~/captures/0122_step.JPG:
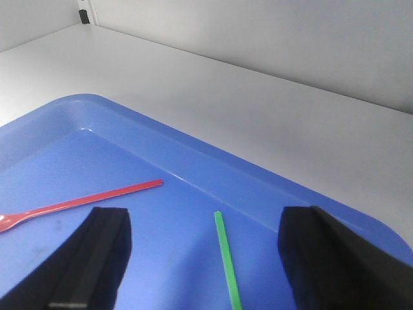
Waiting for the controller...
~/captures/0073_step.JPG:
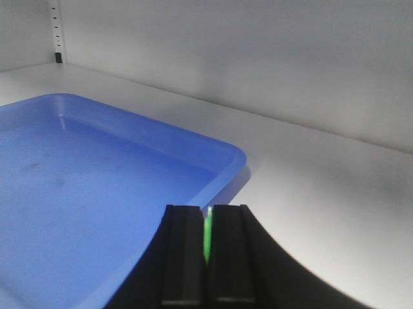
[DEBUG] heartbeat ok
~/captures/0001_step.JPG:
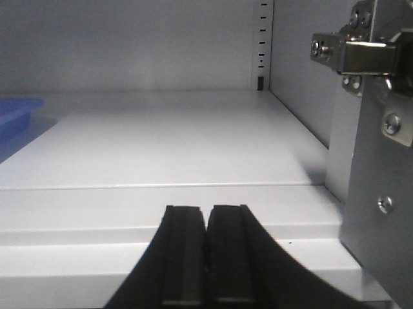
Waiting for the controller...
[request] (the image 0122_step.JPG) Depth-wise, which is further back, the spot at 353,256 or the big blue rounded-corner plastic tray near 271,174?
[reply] The big blue rounded-corner plastic tray near 271,174
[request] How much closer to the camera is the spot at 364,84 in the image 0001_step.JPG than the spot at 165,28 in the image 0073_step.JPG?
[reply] 391mm
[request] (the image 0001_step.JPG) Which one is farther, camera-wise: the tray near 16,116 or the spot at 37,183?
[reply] The tray near 16,116
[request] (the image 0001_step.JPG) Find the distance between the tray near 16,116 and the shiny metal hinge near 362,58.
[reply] 336mm
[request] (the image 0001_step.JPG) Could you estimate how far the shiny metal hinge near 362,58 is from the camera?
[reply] 146mm
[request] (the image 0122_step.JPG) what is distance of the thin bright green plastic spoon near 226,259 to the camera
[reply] 207mm
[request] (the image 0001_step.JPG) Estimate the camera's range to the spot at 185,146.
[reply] 326mm
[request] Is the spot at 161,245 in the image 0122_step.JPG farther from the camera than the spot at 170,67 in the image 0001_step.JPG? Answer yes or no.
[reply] No
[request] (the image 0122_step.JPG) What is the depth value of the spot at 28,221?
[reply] 239mm
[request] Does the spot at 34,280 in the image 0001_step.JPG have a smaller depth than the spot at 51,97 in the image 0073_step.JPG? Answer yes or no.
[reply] Yes
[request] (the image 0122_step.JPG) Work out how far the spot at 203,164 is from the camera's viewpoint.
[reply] 246mm
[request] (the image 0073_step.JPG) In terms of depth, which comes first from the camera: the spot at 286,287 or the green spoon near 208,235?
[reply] The spot at 286,287
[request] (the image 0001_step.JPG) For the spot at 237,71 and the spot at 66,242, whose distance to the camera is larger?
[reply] The spot at 237,71
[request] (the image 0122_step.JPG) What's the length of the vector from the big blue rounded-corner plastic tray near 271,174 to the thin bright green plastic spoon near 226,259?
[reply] 65mm
